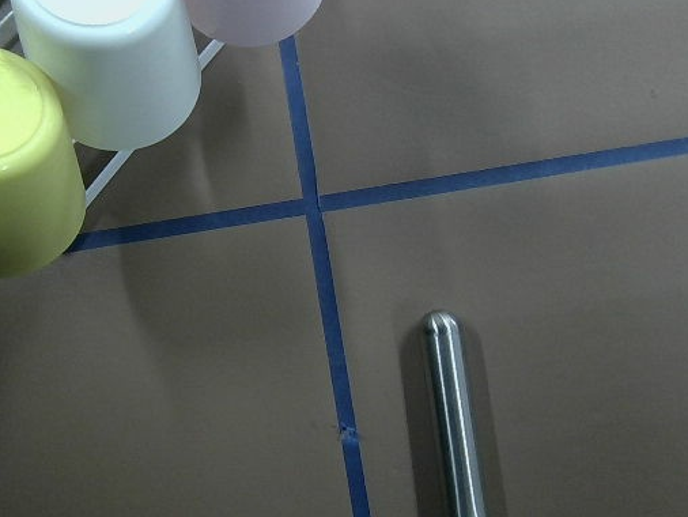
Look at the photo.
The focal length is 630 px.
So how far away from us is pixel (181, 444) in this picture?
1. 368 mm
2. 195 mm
1
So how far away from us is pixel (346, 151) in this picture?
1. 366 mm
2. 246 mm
1
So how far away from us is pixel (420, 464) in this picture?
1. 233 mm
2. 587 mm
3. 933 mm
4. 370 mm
4
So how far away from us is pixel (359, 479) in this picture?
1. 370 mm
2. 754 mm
1
